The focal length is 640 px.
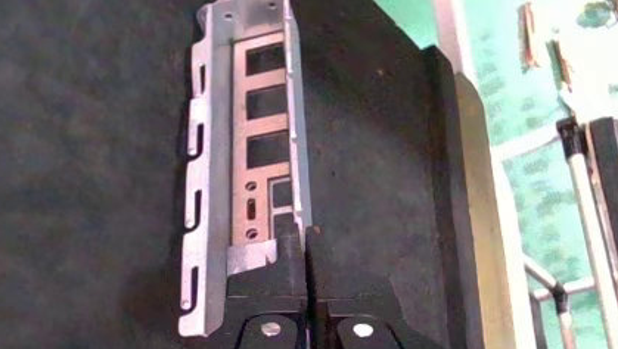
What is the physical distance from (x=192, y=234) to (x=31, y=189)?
0.159ft

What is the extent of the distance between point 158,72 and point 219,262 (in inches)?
2.65

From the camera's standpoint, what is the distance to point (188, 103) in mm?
216

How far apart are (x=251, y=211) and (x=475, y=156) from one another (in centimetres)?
22.7

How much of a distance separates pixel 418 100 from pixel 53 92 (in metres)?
0.239

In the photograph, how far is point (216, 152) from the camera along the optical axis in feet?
0.656

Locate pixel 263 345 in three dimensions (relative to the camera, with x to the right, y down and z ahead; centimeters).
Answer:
(-0.9, 3.2, 11.6)

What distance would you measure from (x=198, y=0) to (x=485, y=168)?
221mm

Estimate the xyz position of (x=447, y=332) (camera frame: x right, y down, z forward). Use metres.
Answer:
(0.066, 0.075, 0.304)

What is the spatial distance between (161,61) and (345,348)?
130 mm

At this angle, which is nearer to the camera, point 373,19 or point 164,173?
point 164,173

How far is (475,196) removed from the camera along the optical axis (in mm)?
367

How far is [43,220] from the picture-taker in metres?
0.155

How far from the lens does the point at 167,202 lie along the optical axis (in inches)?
7.58

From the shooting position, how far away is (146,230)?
0.181m

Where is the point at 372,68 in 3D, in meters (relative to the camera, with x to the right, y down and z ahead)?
(0.032, -0.053, 0.338)

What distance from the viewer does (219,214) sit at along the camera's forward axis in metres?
0.190

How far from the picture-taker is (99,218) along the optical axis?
169mm

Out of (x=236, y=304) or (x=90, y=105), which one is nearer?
(x=236, y=304)

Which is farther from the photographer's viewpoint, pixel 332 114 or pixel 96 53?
pixel 332 114

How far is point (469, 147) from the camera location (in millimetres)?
384

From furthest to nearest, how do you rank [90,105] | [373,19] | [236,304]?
[373,19] → [90,105] → [236,304]

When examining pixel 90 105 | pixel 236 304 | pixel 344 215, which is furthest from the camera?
pixel 344 215
